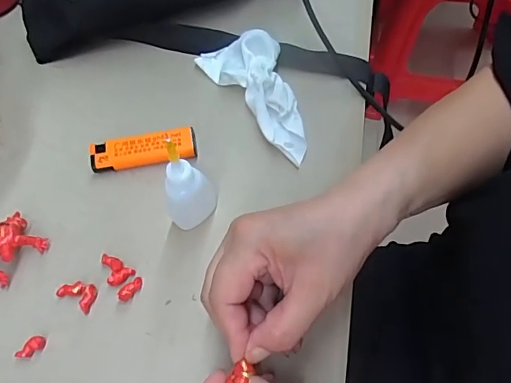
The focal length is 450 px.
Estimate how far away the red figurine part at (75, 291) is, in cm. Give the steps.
Opposite edges: (56, 290), (89, 311)
Physical size ≈ 2.7 cm
Size in the image = √((89 − 56)² + (311 − 290)²) = 39 px
Distance from the camera = focal length × physical size / size in the image = 450 × 2.7 / 39 = 31.2 cm
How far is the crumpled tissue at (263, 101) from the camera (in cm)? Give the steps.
Opposite edges: (198, 56), (299, 166)
Physical size ≈ 12.2 cm
Size in the image = √((299 − 198)² + (166 − 56)²) = 149 px
Distance from the camera = focal length × physical size / size in the image = 450 × 12.2 / 149 = 36.8 cm
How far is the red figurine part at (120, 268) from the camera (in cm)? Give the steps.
Opposite edges: (103, 253), (134, 275)
Physical size ≈ 2.6 cm
Size in the image = √((134 − 103)² + (275 − 253)²) = 38 px
Distance from the camera = focal length × physical size / size in the image = 450 × 2.6 / 38 = 30.8 cm
